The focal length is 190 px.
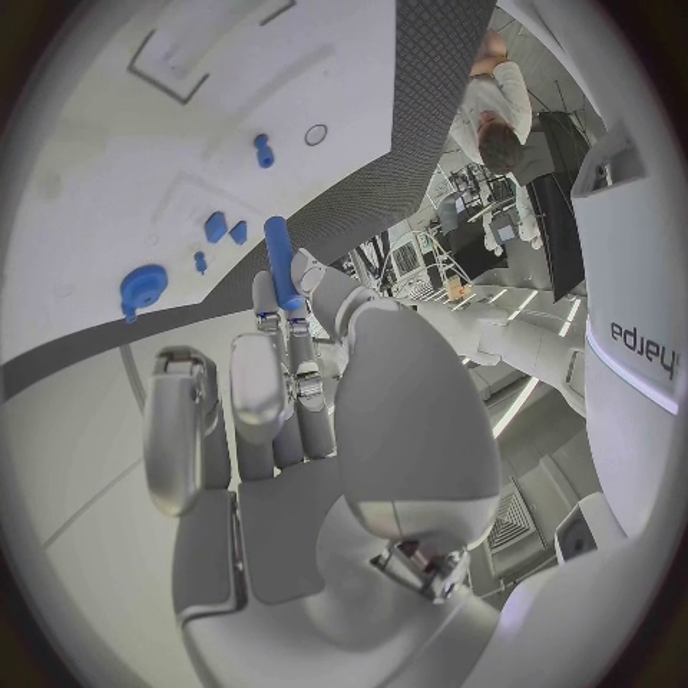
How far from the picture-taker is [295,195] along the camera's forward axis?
0.695 ft

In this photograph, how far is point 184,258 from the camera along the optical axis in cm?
18.2

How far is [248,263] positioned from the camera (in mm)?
315

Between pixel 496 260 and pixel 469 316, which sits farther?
pixel 496 260

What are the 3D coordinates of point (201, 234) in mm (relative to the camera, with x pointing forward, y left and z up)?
(166, 147, 94)

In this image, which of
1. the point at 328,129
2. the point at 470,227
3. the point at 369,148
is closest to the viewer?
the point at 328,129

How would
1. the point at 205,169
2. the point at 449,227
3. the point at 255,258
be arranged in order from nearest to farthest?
the point at 205,169 → the point at 255,258 → the point at 449,227

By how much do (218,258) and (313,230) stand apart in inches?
7.15

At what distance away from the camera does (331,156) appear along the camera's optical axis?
174mm

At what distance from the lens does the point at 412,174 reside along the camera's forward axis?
0.960 ft

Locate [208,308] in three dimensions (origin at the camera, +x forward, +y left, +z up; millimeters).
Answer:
(394, 303, 64)

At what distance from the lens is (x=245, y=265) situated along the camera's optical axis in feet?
1.05

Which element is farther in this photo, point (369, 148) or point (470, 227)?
point (470, 227)

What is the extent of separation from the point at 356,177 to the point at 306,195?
0.267 ft

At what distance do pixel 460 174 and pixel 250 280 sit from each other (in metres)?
2.83

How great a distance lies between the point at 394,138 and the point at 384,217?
0.932ft

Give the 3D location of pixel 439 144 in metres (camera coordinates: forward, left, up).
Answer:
(0.220, -0.164, 0.256)

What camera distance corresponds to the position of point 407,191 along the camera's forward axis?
361 millimetres

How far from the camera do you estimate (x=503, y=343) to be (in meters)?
0.34

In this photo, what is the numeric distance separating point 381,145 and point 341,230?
229mm

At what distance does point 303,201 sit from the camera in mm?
233

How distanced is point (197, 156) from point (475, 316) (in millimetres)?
501

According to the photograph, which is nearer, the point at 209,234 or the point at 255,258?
the point at 209,234
